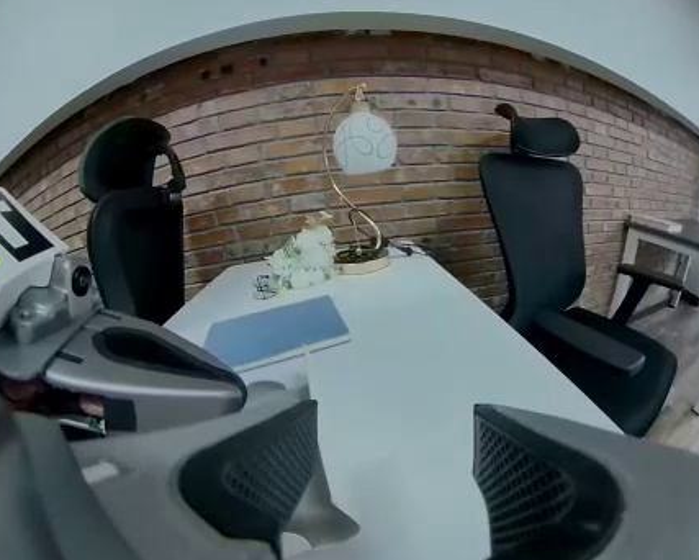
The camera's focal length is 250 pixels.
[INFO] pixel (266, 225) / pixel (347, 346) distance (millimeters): 613
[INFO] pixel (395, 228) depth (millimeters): 814
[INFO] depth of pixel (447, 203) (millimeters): 785
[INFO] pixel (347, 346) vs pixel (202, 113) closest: pixel (347, 346)
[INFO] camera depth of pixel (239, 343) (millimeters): 352
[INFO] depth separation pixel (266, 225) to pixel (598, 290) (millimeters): 129
